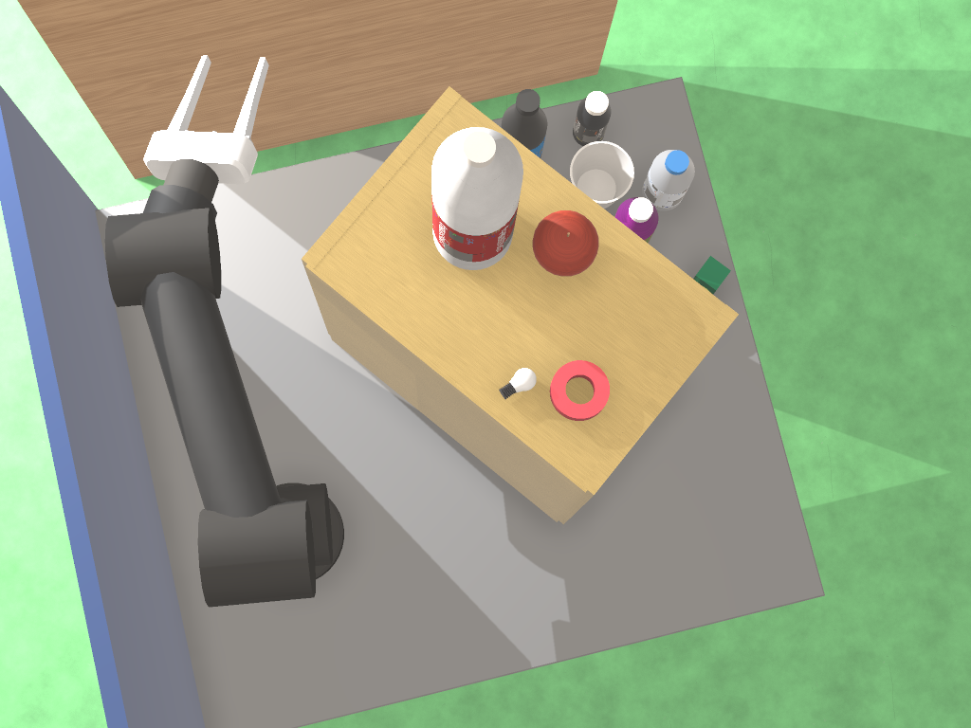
Of the bulb at [519, 382] and the bottle at [592, 118], the one farther from the camera is the bottle.
From the camera, the spot at pixel [641, 227] is more distant than the spot at pixel [211, 554] by 0.48m.
The distance from the camera to the block at [711, 275] is 2.23m.
In terms of distance to the camera, between the spot at pixel [425, 203] and the spot at pixel [56, 151] the larger belongs to the spot at pixel [56, 151].
The camera sees the spot at pixel [500, 615] at a depth of 2.18m.
The spot at pixel [229, 393] lies at roughly 1.73m from the camera.
